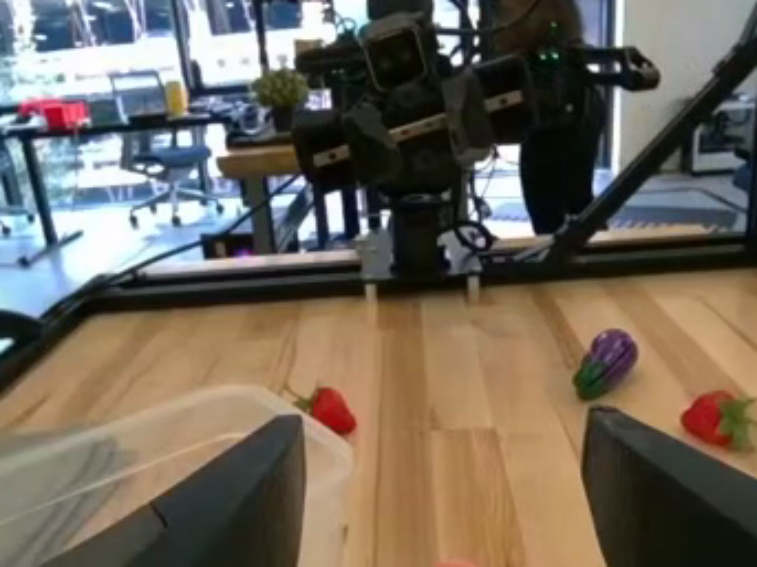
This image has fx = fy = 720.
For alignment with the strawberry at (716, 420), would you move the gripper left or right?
right

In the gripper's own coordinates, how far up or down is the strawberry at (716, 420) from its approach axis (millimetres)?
150 down

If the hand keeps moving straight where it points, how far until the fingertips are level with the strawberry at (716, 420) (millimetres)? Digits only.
289

